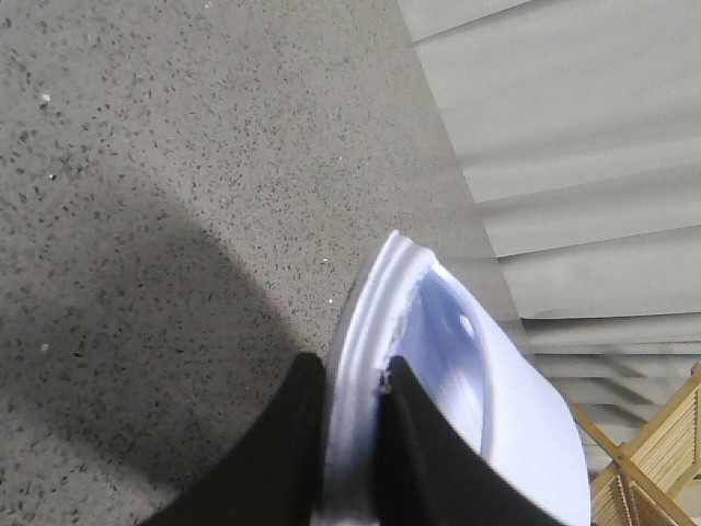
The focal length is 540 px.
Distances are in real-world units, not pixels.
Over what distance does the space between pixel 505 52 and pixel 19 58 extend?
1.551 feet

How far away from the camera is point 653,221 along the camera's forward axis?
2.293 feet

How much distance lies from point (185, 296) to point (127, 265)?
33mm

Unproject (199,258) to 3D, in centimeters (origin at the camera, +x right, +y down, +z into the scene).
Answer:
(-7.1, 0.8, 25.2)

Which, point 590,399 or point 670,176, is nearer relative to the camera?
point 670,176

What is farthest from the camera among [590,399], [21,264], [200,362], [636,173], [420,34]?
[590,399]

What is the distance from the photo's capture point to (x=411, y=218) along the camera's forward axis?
20.00 inches

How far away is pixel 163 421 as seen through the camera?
0.224 m

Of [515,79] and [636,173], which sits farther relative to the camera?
[636,173]

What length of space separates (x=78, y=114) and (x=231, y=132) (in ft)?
0.291

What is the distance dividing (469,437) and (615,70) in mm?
540

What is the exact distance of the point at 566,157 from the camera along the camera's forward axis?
649 mm

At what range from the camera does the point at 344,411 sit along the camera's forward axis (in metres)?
0.099

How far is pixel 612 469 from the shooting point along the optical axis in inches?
34.11

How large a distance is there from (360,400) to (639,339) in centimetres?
100.8

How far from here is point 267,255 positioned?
300 mm

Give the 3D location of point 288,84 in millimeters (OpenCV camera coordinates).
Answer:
(-39, -97, 335)

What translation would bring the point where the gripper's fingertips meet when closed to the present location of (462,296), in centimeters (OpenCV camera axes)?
(3.3, -1.7, 4.0)

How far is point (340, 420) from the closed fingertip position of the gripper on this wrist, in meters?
0.018

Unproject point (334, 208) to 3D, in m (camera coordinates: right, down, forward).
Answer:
(-0.011, -0.022, 0.374)

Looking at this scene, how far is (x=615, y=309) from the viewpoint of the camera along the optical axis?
89.6 cm

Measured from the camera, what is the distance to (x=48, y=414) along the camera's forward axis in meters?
0.181

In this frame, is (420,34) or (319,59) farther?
(420,34)

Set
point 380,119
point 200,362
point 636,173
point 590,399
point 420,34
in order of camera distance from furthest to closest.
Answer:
point 590,399 > point 636,173 > point 420,34 > point 380,119 > point 200,362

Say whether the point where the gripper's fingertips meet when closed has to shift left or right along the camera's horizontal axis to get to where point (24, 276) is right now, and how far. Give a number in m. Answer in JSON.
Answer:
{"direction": "left", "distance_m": 0.107}

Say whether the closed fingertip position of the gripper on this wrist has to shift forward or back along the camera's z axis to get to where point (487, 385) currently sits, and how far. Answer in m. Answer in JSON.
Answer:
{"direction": "forward", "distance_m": 0.035}

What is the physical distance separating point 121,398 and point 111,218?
0.069 m
